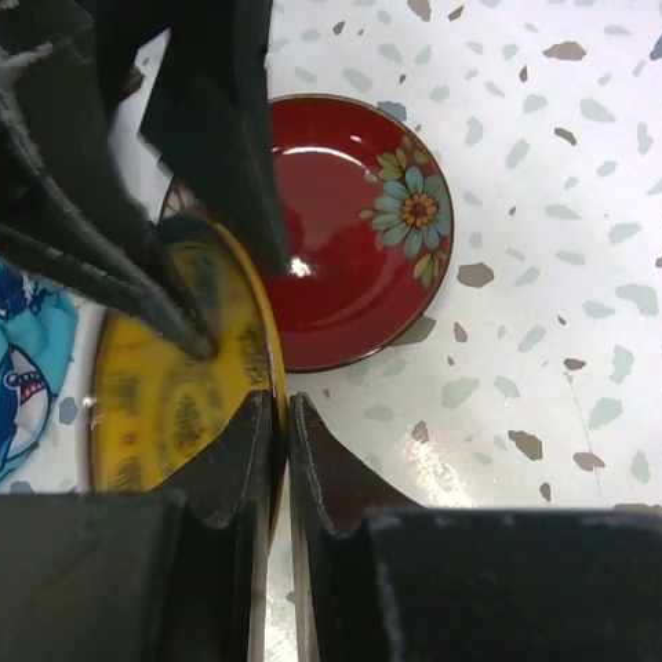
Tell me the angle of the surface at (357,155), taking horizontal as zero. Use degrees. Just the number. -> 17
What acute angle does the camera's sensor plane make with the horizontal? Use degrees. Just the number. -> 13
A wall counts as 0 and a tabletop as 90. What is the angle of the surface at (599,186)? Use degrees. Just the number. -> 90
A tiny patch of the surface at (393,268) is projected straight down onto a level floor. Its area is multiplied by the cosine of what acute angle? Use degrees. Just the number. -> 13
